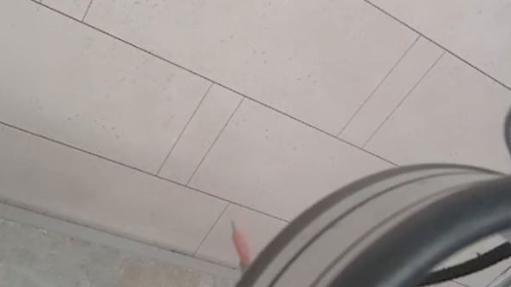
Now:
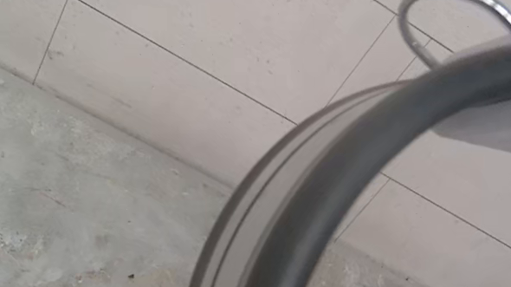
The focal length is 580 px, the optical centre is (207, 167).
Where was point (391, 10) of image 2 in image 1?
[211, 80]
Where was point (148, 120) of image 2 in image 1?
[13, 187]
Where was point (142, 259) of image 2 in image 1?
out of view
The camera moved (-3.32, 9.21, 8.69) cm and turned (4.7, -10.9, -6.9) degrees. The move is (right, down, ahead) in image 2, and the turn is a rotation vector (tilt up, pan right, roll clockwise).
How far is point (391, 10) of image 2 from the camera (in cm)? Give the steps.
Match in image 1: (211, 80)
Lens distortion: small, but non-square pixels can throw off triangulation
Estimated depth ~ 46.9 cm
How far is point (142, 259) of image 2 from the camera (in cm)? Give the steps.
Match in image 1: out of view, so can't triangulate
Estimated depth ~ 42.1 cm
